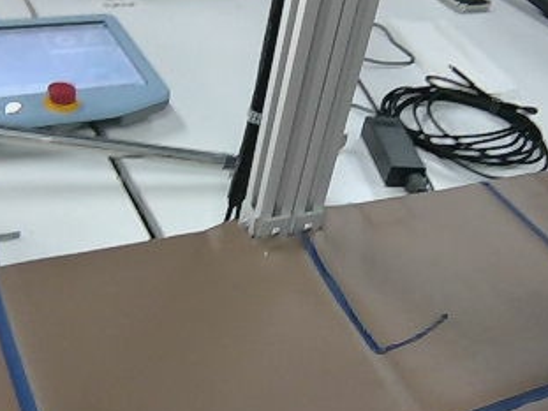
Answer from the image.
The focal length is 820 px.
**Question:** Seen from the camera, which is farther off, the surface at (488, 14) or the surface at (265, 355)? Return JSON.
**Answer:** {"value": "surface at (488, 14)"}

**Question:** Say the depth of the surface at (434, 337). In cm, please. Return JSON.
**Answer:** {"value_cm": 63.4}

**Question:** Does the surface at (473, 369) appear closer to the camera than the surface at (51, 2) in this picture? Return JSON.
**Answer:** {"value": true}

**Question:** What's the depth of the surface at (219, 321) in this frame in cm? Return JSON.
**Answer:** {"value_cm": 60.6}

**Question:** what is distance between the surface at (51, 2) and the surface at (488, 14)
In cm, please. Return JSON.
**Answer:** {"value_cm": 72.7}

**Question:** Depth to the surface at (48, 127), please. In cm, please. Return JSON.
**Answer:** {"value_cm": 84.5}

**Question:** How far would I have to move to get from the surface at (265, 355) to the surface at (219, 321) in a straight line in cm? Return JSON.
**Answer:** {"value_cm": 4.3}

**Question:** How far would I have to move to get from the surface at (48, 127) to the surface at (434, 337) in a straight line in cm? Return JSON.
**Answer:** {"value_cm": 45.1}

